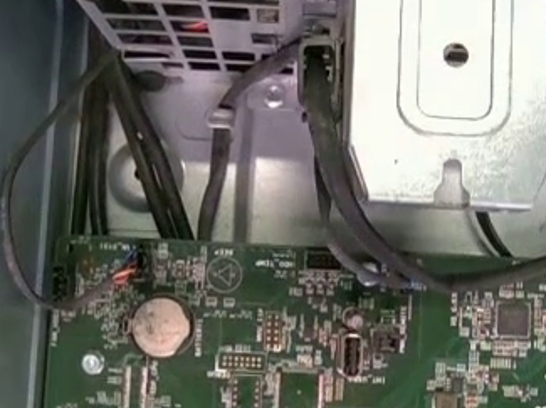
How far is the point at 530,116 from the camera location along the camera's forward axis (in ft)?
0.509

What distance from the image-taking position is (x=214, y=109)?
0.253 metres

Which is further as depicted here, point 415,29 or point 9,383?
point 9,383

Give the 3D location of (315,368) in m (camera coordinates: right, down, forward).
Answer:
(0.015, 0.057, 0.231)

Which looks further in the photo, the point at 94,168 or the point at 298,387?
the point at 94,168

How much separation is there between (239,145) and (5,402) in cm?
11.9

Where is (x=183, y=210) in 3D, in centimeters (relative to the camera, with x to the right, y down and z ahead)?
(-3.3, 0.3, 24.9)

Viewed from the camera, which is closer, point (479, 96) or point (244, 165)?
point (479, 96)

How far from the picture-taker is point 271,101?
0.825 feet

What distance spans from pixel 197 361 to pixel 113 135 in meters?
0.091

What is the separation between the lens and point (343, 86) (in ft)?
0.560

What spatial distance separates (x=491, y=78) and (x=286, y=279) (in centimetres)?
10.6

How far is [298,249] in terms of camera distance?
0.235 m

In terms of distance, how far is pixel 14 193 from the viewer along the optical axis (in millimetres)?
205

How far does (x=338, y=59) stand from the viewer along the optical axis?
17.3cm

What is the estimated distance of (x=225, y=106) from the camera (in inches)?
9.87
